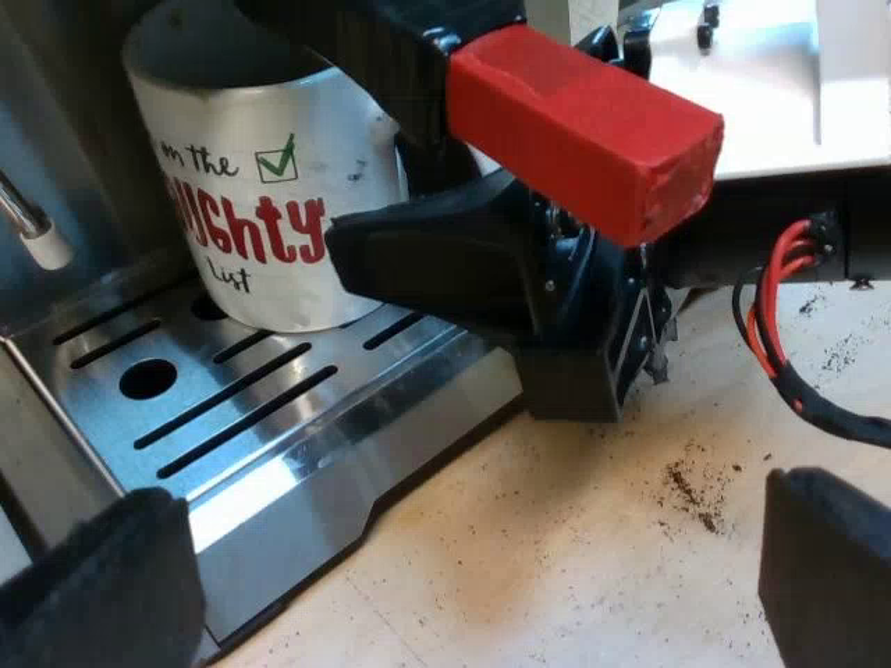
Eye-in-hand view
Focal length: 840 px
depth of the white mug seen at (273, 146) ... 23.8 centimeters
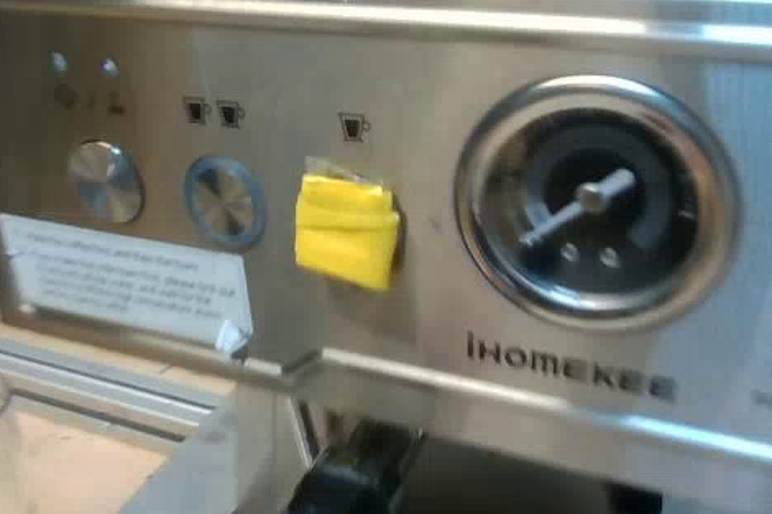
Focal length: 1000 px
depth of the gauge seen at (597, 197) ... 17.2 centimeters
